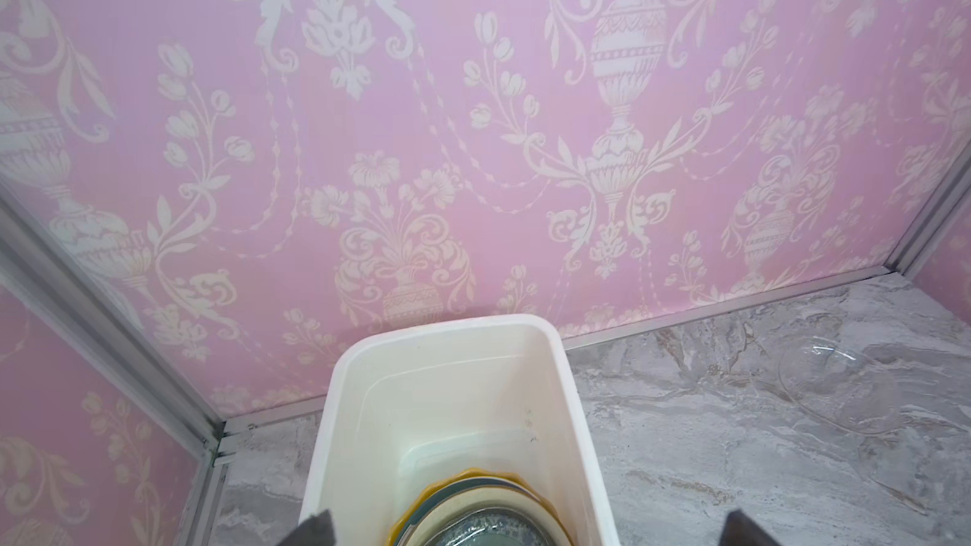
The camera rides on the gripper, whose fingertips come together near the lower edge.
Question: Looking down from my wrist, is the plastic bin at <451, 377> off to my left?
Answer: Yes

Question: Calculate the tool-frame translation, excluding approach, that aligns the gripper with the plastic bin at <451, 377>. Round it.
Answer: Shift 9 cm to the left and 21 cm down.

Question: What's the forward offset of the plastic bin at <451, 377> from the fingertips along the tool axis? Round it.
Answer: Roughly 33 cm ahead of the tips.

